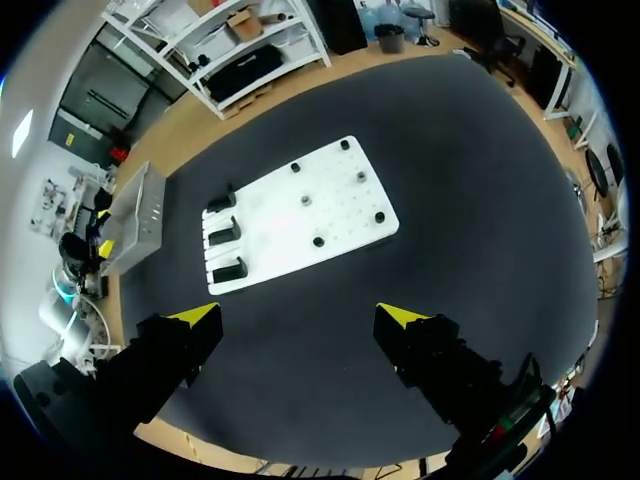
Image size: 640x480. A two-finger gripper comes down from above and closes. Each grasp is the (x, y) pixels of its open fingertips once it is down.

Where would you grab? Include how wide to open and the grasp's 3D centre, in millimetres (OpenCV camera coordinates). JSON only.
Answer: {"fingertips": [[221, 193], [230, 218]], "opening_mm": 60, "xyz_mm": [-135, -47, 336]}

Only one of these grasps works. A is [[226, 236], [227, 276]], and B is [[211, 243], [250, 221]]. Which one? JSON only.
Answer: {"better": "B", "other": "finger_hits_object"}

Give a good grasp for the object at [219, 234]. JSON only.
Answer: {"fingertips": [[228, 225], [232, 249]]}

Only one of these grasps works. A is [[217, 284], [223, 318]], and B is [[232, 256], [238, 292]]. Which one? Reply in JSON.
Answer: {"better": "B", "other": "finger_hits_object"}

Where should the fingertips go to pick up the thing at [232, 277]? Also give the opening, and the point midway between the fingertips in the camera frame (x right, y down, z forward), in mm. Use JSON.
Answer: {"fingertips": [[233, 260], [239, 288]], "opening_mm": 43, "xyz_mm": [-102, 59, 294]}

